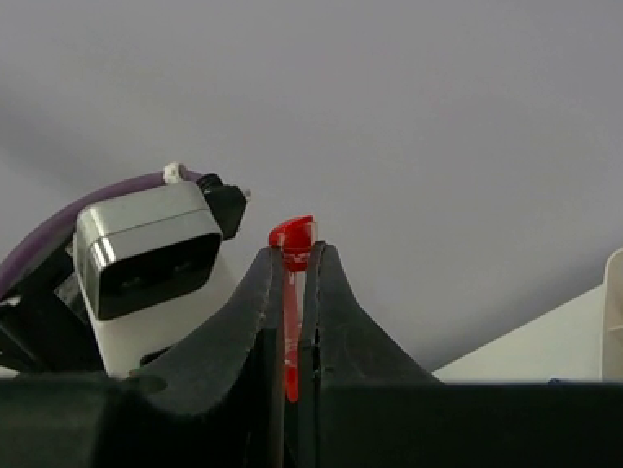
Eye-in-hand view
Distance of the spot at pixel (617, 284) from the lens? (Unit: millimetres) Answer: About 434 mm from the camera.
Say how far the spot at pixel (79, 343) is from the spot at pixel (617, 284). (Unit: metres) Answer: Somewhere around 0.343 m.
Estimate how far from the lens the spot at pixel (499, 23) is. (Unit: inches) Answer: About 20.8 in from the camera.
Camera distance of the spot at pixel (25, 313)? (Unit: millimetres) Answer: Close to 271 mm.
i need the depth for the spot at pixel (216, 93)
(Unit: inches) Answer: Approximately 22.9 in.
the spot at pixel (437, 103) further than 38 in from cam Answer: No.
